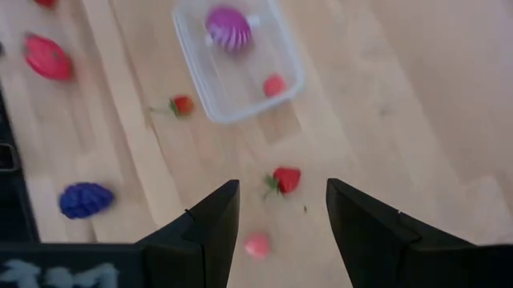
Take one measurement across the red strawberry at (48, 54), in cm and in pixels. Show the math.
True size ~ 5.2 cm
Opposite edges: (42, 75), (53, 42)
Apparent size = sqrt((53 - 42)**2 + (75 - 42)**2) = 35 px
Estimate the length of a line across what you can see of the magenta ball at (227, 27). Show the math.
True size ~ 4.8 cm
Opposite edges: (211, 36), (245, 19)
Apparent size = sqrt((245 - 211)**2 + (36 - 19)**2) = 38 px
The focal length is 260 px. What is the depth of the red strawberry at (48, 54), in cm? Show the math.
Distance from the camera = focal length * true size / apparent size = 260 * 5.2 / 35 = 38.6 cm
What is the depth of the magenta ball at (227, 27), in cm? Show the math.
Distance from the camera = focal length * true size / apparent size = 260 * 4.8 / 38 = 32.8 cm
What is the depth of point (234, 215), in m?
0.09
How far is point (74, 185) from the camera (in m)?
0.34
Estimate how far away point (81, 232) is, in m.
0.37
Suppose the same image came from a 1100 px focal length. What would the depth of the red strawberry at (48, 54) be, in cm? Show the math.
Distance from the camera = focal length * true size / apparent size = 1100 * 5.2 / 35 = 163.4 cm
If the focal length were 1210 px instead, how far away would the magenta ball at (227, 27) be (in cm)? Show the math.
Distance from the camera = focal length * true size / apparent size = 1210 * 4.8 / 38 = 152.8 cm
